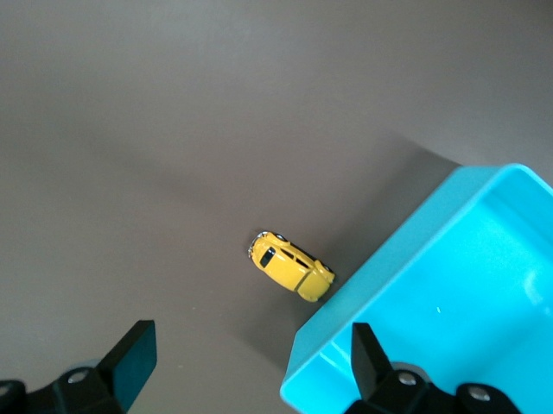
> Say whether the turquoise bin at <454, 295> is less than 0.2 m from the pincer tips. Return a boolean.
False
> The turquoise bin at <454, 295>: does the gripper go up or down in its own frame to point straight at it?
Down
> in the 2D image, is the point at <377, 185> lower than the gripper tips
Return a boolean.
False
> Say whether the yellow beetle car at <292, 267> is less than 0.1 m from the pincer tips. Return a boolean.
False
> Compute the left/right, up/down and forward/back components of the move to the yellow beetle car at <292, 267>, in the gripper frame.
Right by 0.029 m; down by 0.036 m; forward by 0.225 m
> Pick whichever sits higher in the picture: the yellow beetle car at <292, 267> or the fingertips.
The yellow beetle car at <292, 267>
